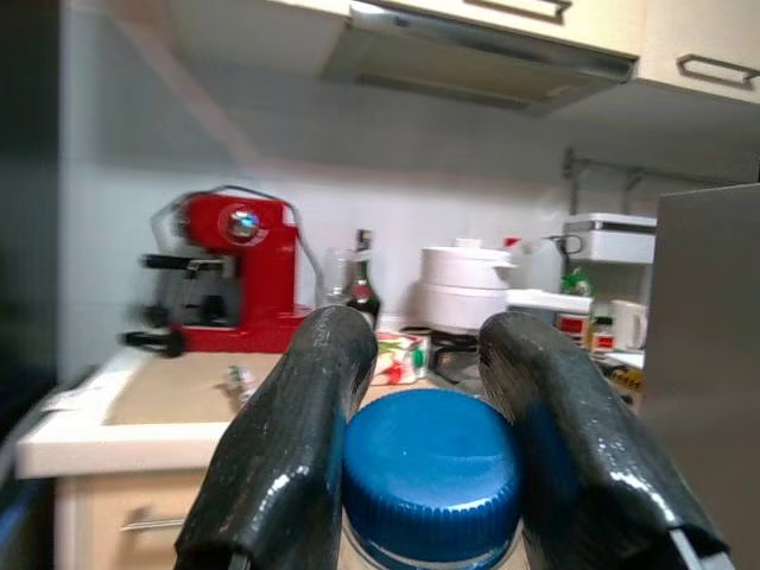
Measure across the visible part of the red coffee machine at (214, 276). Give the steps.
Actual span ≈ 27.7 cm
Opposite edges: (212, 191), (217, 350)
Apparent span = √((217 − 212)² + (350 − 191)²) = 159 px
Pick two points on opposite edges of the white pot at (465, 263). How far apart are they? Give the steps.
Actual span ≈ 18.6 cm
Opposite edges: (421, 260), (513, 267)
Apparent span = √((513 − 421)² + (267 − 260)²) = 92 px
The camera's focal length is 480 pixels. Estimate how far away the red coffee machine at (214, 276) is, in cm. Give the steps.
Depth = focal length × actual span ÷ apparent span = 480 × 27.7 ÷ 159 = 83.6 cm
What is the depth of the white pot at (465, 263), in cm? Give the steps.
Depth = focal length × actual span ÷ apparent span = 480 × 18.6 ÷ 92 = 97.0 cm
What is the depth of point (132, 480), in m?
0.493
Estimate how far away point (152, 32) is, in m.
0.950
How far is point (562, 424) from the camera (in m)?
0.063
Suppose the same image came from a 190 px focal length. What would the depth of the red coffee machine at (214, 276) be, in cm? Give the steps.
Depth = focal length × actual span ÷ apparent span = 190 × 27.7 ÷ 159 = 33.1 cm
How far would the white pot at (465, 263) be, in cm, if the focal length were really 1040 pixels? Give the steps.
Depth = focal length × actual span ÷ apparent span = 1040 × 18.6 ÷ 92 = 210.3 cm
